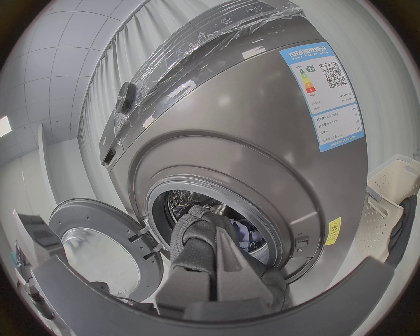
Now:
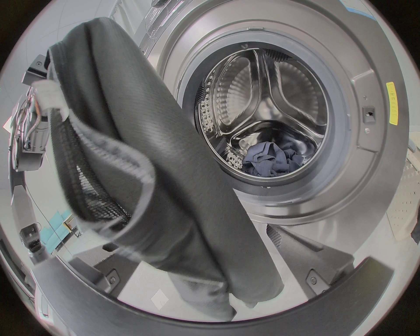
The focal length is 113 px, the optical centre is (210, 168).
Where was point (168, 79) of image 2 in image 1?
[138, 185]
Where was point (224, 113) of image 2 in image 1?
hidden
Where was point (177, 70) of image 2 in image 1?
[146, 183]
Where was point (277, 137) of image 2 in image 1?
hidden
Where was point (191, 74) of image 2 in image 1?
[157, 195]
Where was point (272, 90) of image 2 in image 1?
hidden
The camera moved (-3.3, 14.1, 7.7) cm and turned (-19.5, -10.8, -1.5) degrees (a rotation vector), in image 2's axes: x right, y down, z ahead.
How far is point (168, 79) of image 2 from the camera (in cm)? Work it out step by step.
Same point in image 1: (138, 185)
Lens distortion: too large to triangulate
Estimated depth ≈ 20.1 cm
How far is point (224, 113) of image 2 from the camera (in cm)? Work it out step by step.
Same point in image 1: hidden, so can't triangulate
Estimated depth ≈ 48.6 cm
